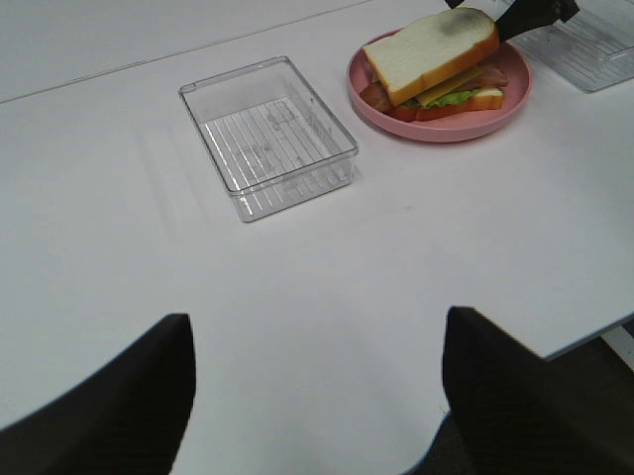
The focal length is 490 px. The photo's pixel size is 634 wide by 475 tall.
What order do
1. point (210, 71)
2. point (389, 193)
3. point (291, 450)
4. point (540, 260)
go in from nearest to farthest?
1. point (291, 450)
2. point (540, 260)
3. point (389, 193)
4. point (210, 71)

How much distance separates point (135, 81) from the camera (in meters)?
0.65

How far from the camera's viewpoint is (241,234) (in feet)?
1.53

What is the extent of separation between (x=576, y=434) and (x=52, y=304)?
1.467 ft

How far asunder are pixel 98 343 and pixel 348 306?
0.672ft

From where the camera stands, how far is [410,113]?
0.54 meters

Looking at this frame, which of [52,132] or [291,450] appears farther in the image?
[52,132]

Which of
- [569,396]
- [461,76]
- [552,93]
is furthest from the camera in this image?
[552,93]

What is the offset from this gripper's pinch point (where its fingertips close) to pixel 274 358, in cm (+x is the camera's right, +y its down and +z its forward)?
(-3.1, 8.0, 26.1)

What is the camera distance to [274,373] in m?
0.37

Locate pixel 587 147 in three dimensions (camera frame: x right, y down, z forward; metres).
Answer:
(0.285, -0.071, 0.516)

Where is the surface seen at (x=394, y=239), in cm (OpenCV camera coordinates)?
(7.3, 2.2, 45.1)

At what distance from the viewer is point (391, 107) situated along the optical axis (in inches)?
21.42

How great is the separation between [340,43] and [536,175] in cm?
33.3

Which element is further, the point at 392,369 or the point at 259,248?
the point at 259,248

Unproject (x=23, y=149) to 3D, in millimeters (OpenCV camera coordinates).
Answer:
(-335, -76, 567)

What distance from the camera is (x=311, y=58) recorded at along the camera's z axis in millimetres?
661

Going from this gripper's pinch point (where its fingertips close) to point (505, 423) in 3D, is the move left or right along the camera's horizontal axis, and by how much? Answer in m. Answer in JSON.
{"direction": "right", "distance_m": 0.034}

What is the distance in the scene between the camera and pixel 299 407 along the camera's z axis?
355 millimetres

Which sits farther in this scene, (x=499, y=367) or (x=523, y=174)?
(x=523, y=174)

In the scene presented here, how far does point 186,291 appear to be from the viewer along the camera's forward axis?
16.80 inches

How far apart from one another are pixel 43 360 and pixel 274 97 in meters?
0.38

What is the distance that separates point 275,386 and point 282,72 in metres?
0.37

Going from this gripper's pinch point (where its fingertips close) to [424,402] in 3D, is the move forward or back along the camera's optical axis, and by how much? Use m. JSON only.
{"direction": "forward", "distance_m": 0.232}

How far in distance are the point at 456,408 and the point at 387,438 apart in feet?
0.82

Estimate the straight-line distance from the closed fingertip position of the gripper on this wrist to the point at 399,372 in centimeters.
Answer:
27.0

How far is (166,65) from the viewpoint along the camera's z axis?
0.67 meters
